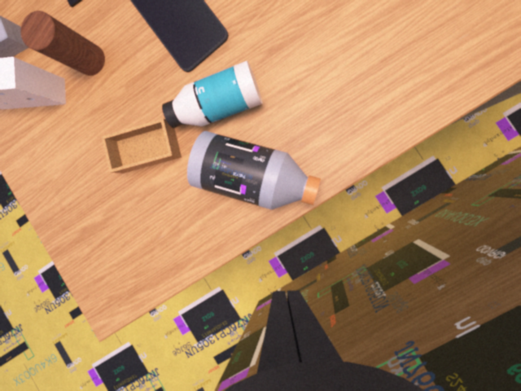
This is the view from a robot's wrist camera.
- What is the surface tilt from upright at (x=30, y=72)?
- 0 degrees
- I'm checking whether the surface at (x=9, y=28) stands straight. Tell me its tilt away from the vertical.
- 0 degrees
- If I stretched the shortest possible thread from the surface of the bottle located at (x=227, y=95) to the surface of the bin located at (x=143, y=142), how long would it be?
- 0.6 centimetres
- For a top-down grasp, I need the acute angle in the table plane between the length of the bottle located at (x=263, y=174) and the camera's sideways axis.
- 16 degrees
